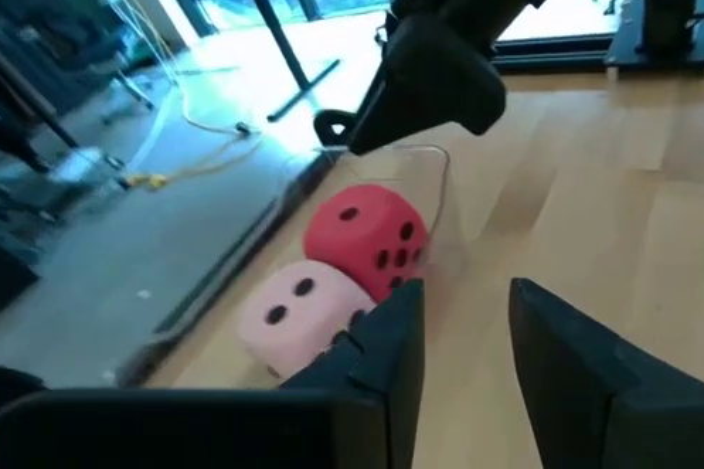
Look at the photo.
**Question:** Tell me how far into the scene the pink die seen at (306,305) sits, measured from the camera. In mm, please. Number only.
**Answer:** 329

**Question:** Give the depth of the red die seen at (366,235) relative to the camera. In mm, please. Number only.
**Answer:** 365

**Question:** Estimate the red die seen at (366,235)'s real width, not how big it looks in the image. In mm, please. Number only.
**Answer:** 98

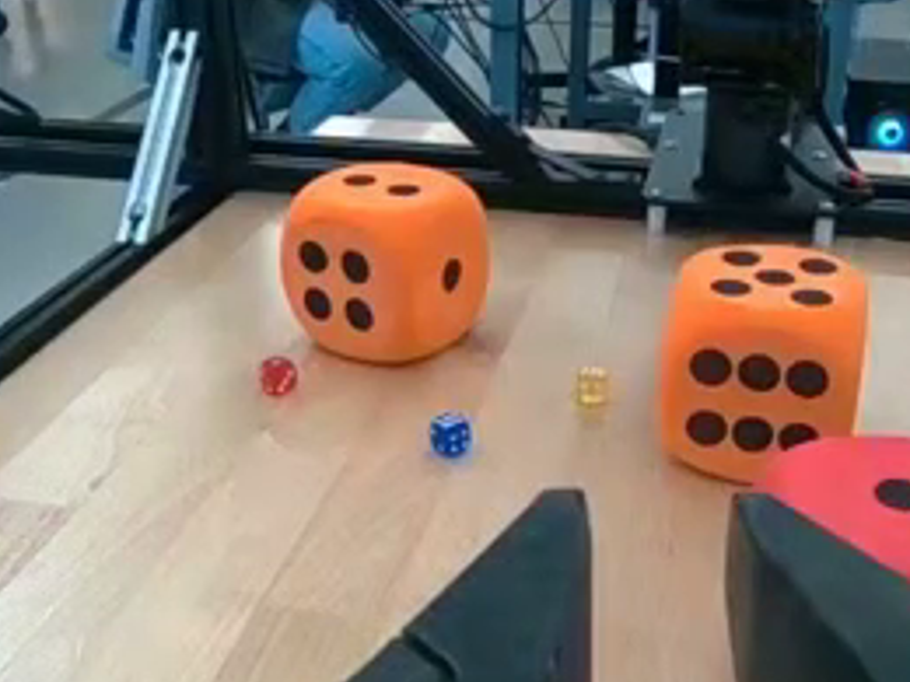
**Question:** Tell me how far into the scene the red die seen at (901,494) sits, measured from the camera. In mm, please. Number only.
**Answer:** 331

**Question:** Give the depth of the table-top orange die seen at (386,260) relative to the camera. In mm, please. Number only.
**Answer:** 533

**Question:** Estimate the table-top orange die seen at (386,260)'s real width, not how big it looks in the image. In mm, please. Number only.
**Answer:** 102

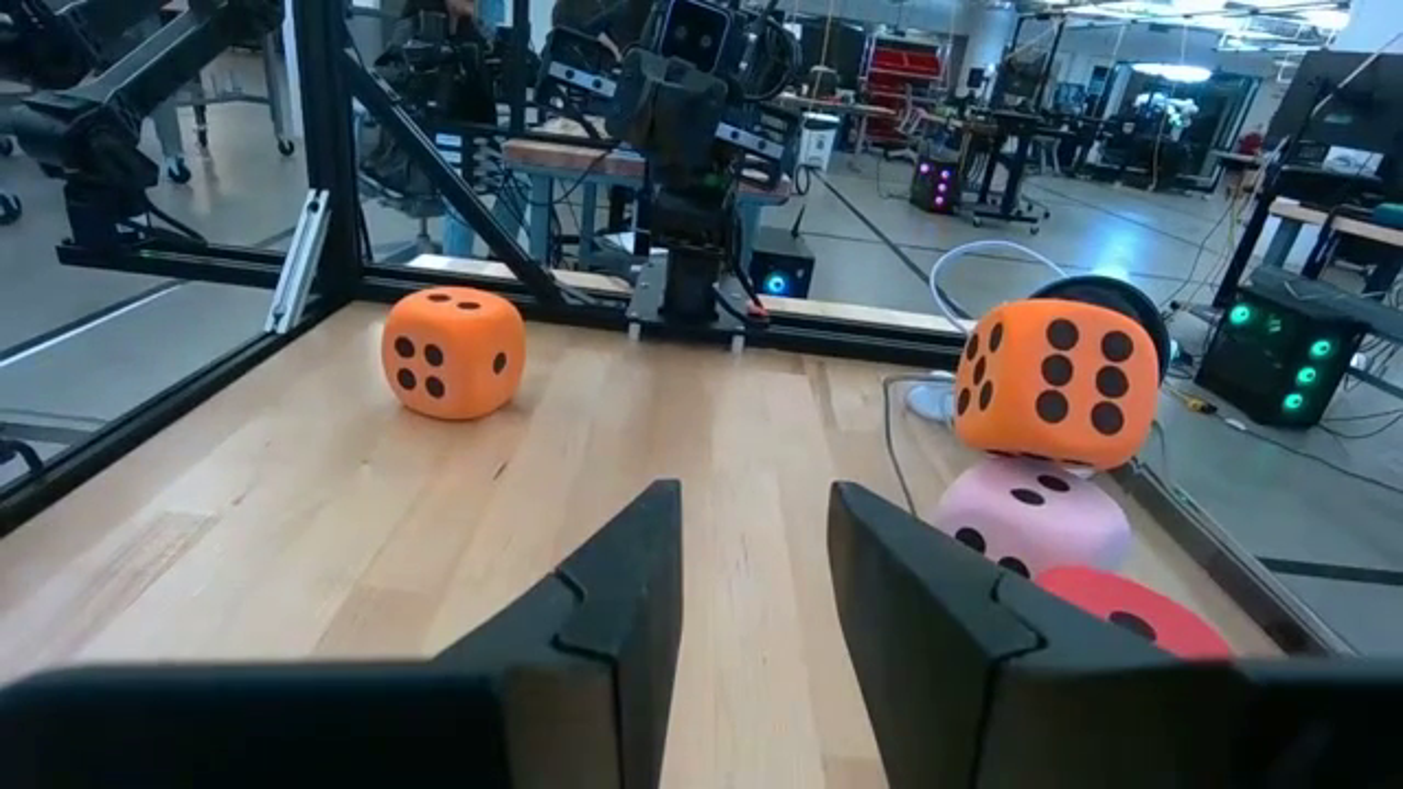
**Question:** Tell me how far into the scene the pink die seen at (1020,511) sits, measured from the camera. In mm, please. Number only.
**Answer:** 353

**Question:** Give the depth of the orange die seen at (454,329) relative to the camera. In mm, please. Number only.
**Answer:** 500

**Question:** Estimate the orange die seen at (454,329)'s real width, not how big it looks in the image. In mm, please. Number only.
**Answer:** 102

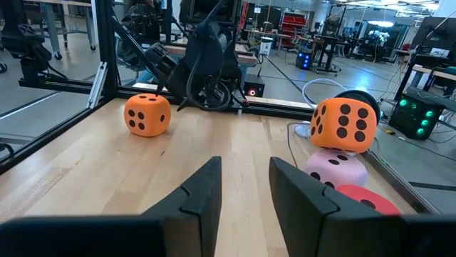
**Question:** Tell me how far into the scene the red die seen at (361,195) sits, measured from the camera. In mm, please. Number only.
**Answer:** 294

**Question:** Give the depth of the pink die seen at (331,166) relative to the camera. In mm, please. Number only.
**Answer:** 354

